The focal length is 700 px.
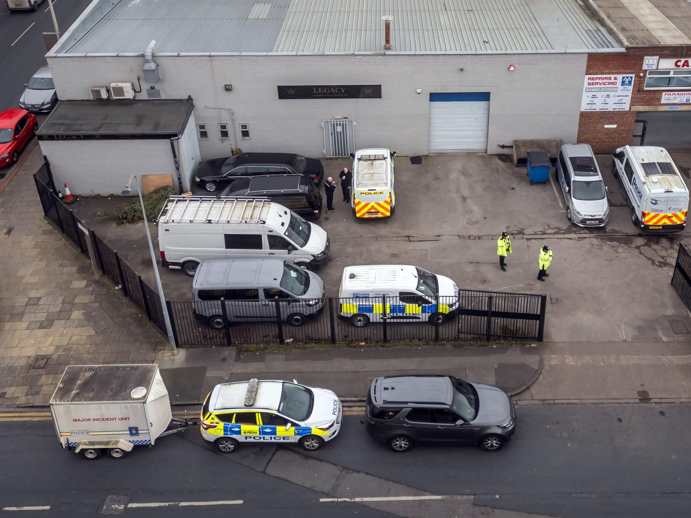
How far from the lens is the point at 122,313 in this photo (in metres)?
22.2

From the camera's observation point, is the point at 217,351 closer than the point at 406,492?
No

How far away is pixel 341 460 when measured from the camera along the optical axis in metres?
17.0

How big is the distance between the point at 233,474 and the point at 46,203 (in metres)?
15.0

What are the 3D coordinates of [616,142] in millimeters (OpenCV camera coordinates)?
(11698, -5044, 29533)

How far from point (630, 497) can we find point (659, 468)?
1.25 metres

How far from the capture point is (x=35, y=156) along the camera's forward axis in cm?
3147

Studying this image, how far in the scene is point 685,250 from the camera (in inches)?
855

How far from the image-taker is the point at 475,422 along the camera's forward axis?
1658 centimetres

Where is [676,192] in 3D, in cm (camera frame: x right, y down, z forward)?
(1170, -236, 2407)

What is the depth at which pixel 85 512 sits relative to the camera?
636 inches

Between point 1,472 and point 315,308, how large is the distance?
29.6 feet

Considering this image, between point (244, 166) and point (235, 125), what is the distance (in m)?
2.94

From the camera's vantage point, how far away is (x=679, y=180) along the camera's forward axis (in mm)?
24724

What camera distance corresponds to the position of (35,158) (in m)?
31.3

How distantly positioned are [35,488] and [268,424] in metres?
5.61

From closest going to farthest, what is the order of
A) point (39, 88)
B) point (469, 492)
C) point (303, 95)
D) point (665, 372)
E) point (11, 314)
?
point (469, 492) → point (665, 372) → point (11, 314) → point (303, 95) → point (39, 88)

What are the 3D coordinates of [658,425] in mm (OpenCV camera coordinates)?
(8021, 4267, 17483)

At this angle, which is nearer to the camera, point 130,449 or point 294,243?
point 130,449

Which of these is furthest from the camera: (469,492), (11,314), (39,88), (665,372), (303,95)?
(39,88)

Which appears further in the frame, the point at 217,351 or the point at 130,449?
the point at 217,351

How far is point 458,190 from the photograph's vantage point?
2798cm

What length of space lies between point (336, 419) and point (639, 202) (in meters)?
14.6
